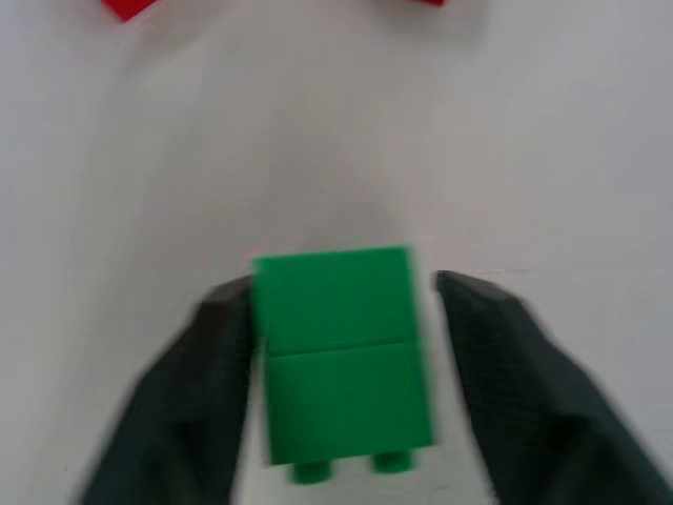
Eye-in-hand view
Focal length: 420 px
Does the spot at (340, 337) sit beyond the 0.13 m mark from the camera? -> No
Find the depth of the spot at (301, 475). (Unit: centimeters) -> Maybe 8.2 cm.
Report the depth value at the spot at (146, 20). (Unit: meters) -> I'd say 0.132 m.
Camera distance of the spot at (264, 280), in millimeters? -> Roughly 89 mm from the viewpoint.
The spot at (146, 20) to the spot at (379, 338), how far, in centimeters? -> It's about 12.4 cm.
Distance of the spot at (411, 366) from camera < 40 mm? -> No
